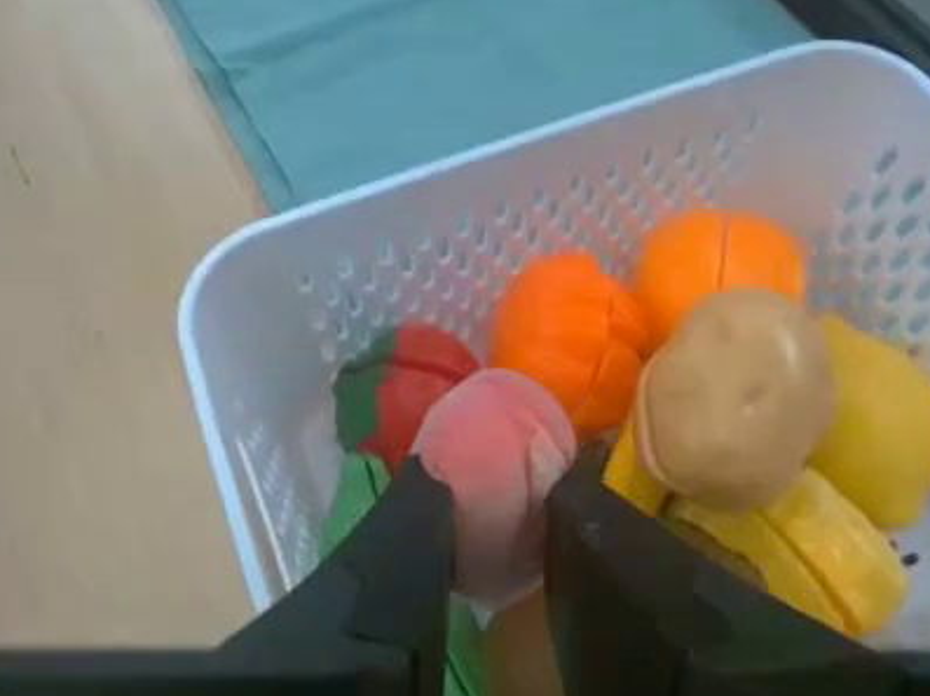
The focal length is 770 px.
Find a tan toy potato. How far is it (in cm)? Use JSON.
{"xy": [736, 408], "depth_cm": 17.1}
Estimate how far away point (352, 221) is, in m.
0.188
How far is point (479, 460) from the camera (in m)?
0.106
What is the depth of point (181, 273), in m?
0.278
